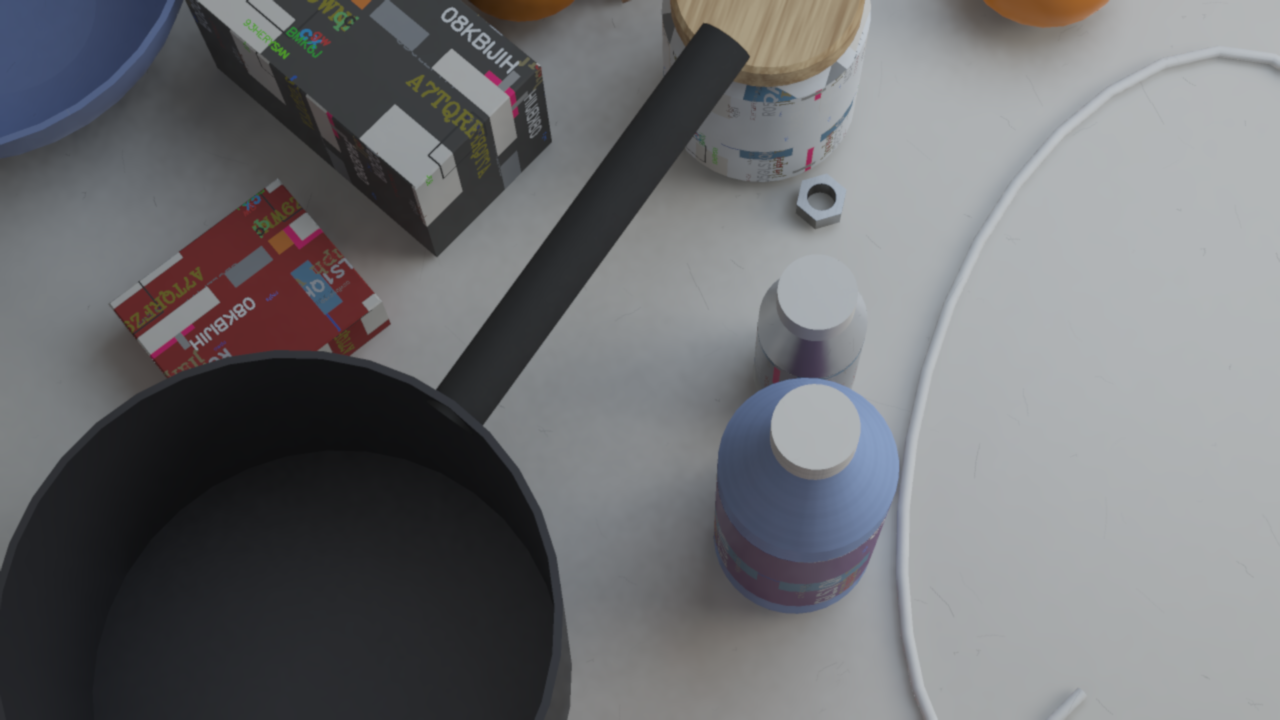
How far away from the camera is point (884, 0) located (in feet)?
2.994

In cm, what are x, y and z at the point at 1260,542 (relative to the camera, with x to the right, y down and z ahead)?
(25.1, 7.4, 83.1)

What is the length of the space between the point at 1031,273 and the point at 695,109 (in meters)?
0.198

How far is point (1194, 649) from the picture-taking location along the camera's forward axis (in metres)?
0.818

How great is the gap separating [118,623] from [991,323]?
1.244ft

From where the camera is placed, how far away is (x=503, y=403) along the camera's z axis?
857mm

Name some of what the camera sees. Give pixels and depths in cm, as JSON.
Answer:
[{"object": "box", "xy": [252, 291], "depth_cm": 84.4}]

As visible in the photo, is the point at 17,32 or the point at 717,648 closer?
the point at 717,648

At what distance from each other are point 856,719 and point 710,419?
0.136 m

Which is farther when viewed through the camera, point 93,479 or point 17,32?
point 17,32

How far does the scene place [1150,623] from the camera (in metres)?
0.822

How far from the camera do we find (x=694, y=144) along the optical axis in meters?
0.871

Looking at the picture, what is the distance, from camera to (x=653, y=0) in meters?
0.915

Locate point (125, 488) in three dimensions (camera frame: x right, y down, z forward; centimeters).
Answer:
(-19.7, 4.9, 78.5)

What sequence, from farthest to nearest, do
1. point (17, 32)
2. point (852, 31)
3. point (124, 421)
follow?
point (17, 32)
point (852, 31)
point (124, 421)

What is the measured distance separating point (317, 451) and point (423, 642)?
0.302 feet

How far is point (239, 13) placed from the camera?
834 millimetres

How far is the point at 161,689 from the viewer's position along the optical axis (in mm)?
817
